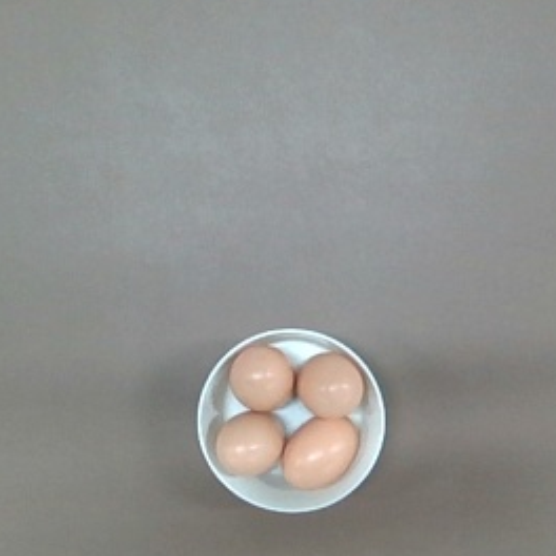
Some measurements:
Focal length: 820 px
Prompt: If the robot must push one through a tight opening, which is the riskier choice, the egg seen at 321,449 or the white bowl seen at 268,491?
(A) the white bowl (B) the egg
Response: (A) the white bowl

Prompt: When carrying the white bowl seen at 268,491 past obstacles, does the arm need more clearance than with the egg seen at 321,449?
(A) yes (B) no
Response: (A) yes

